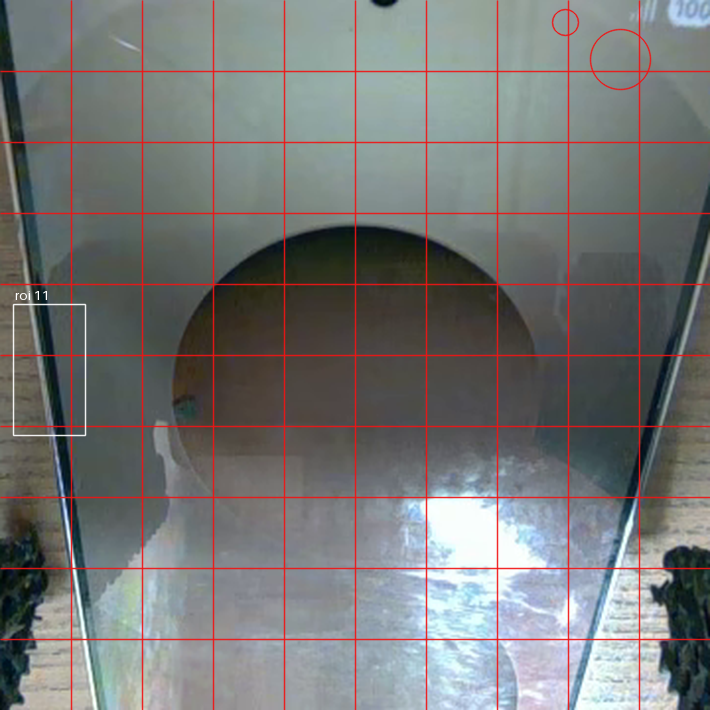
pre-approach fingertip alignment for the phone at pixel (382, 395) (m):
0.003 right; 0.029 up
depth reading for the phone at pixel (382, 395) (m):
0.087
